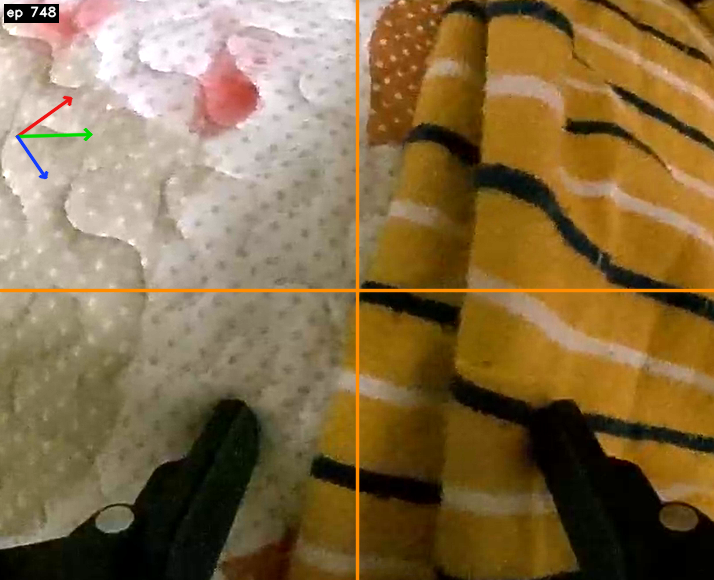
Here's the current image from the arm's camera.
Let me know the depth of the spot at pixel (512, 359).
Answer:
10.8 centimetres.
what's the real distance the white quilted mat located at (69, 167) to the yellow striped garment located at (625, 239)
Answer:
14.6 centimetres.
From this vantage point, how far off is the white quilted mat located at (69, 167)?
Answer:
11.6 centimetres.
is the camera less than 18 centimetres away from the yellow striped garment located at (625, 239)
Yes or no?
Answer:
Yes.
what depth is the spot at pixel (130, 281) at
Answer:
11.6 centimetres.
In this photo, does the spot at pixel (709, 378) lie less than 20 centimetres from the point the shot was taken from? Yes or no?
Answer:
Yes.
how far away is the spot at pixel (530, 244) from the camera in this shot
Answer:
11.2 centimetres.
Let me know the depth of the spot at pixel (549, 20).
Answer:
12.2 centimetres.
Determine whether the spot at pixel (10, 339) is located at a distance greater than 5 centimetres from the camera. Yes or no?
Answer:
Yes.
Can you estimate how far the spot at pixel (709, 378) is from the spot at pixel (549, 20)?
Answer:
11.5 centimetres.
